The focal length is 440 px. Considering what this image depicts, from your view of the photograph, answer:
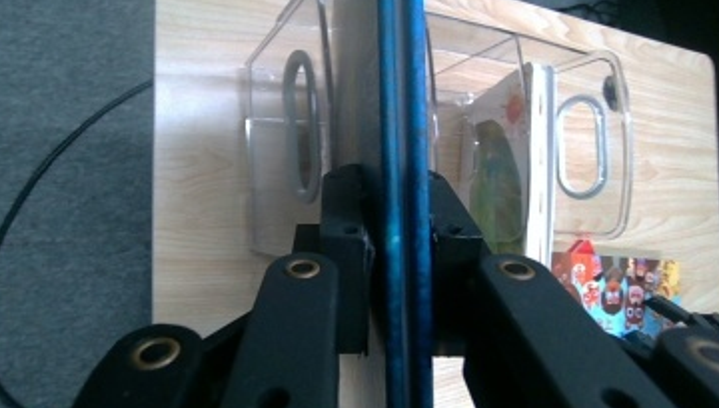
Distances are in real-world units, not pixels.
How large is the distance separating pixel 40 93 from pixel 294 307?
971 mm

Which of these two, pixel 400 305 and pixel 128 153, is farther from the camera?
pixel 128 153

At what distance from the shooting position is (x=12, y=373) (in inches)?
29.95

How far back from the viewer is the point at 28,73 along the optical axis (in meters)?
0.784

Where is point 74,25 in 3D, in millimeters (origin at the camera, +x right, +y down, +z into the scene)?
(-566, -356, 822)

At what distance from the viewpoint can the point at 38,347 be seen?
780 millimetres

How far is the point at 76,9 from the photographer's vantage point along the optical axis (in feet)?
2.704

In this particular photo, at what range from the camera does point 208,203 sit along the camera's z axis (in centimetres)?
31.6

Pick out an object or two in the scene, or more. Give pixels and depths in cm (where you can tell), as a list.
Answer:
- blue picture book (404, 157): 7.9 cm
- clear plastic book rack (282, 147)

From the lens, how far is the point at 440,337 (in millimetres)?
84

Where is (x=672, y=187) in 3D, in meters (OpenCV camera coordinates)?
(0.438, -0.024, 0.627)

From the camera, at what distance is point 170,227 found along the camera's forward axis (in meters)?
0.303

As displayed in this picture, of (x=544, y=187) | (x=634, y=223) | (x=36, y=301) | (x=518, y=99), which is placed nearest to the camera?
(x=544, y=187)

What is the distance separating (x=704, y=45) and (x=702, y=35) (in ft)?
0.122

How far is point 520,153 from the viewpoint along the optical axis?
0.314 metres

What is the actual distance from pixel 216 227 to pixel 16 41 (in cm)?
77.9

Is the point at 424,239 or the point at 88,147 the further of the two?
the point at 88,147

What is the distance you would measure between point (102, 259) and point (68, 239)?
7.2cm
